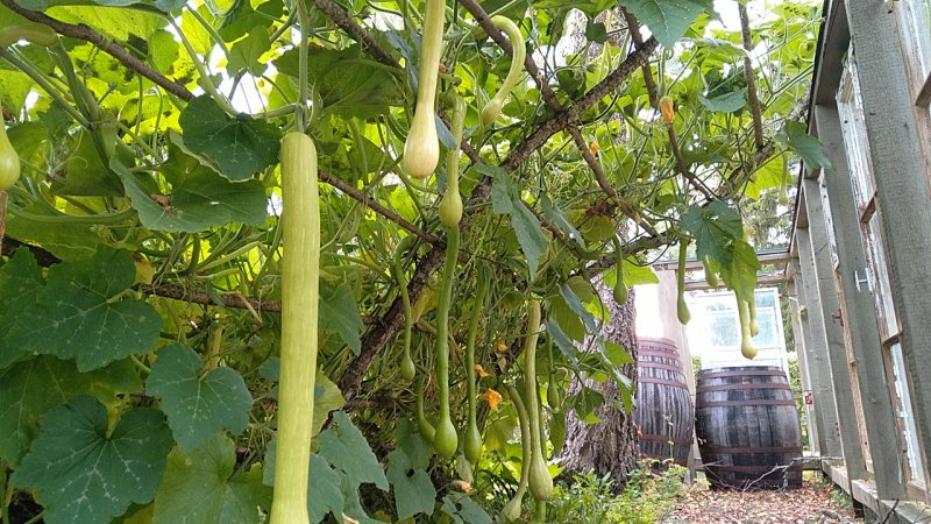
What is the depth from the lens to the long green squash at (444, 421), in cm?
84.6
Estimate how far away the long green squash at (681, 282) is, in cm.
120.4
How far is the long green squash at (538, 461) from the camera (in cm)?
110.2
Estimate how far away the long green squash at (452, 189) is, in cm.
63.5
